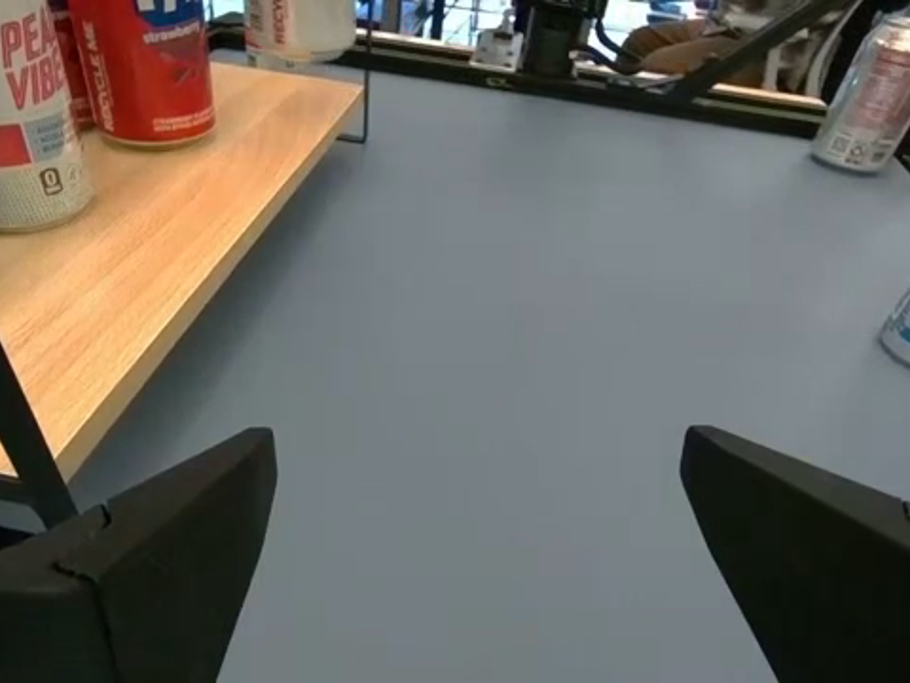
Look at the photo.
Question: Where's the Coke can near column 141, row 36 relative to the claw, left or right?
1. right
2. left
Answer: 2. left

